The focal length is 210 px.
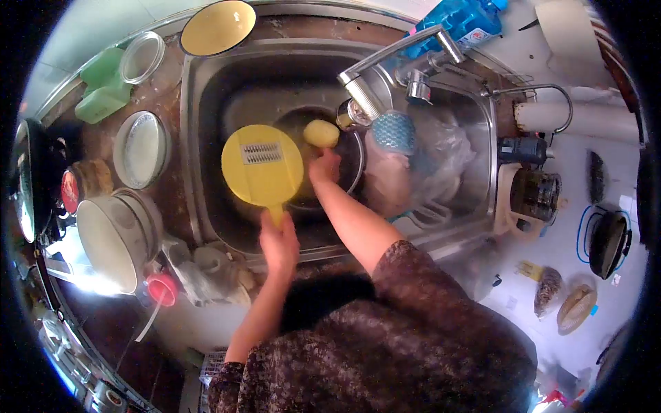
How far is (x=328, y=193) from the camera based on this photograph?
38.9 cm

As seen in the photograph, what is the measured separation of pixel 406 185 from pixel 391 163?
0.061m

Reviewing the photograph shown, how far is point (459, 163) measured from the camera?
465 mm

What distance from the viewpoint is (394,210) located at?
433 mm

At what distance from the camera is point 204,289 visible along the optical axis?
0.294m

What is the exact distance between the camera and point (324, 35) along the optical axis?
0.324 meters

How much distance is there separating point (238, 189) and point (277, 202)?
0.073 m

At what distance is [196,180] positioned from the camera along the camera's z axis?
31.2 cm

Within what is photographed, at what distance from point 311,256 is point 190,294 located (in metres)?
0.252

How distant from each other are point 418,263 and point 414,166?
1.069 ft

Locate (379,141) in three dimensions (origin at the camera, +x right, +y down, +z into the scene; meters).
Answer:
(0.100, -0.114, 0.418)

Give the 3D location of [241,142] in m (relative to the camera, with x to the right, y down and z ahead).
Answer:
(-0.165, -0.099, 0.358)

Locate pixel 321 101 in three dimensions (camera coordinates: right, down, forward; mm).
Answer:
(-21, -221, 460)

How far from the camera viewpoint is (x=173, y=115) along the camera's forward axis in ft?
0.909

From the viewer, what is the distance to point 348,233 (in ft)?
1.145

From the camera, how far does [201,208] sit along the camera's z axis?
1.058 ft
